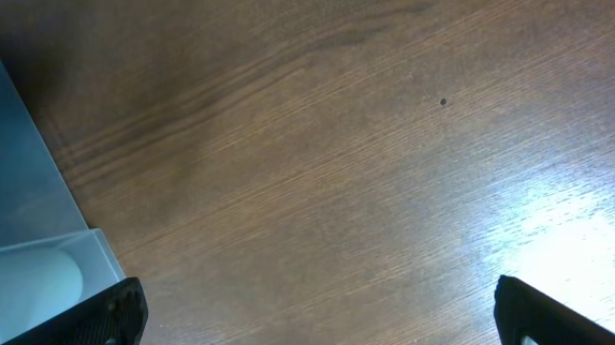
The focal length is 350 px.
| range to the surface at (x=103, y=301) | 8 centimetres. |
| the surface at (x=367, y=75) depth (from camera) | 27 centimetres. |
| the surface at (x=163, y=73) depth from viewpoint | 29 centimetres. |
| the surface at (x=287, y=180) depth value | 28 centimetres. |
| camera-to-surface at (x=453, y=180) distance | 27 centimetres. |
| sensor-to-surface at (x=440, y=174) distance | 27 centimetres. |
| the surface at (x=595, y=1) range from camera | 25 centimetres. |
